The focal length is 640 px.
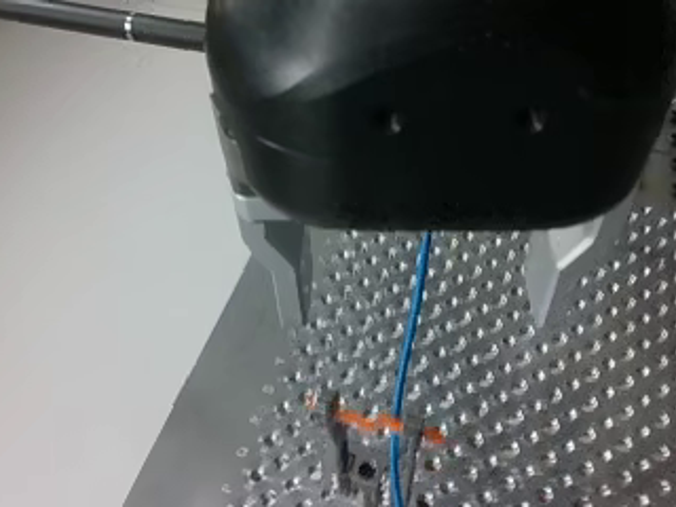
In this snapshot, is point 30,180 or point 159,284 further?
point 30,180

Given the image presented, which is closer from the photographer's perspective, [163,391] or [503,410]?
[503,410]

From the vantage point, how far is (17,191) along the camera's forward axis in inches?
21.23

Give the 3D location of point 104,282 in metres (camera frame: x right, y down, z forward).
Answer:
(-0.167, 0.021, 0.471)

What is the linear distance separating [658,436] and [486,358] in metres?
0.10

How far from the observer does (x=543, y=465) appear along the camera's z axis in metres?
0.34

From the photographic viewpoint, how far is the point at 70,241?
1.636 ft

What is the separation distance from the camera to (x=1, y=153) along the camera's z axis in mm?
571

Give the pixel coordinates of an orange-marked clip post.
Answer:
(372, 434)

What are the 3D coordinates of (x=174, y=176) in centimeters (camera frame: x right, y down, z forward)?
(-13.5, -6.4, 54.1)

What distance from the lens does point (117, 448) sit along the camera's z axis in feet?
1.30

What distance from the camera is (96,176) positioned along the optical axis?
54.6 cm

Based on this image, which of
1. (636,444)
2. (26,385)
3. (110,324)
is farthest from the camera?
(110,324)

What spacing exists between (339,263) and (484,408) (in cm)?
14.0

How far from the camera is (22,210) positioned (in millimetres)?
524

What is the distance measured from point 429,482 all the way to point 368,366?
7.8 cm

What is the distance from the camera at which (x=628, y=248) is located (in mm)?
439

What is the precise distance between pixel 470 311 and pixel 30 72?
0.51 meters
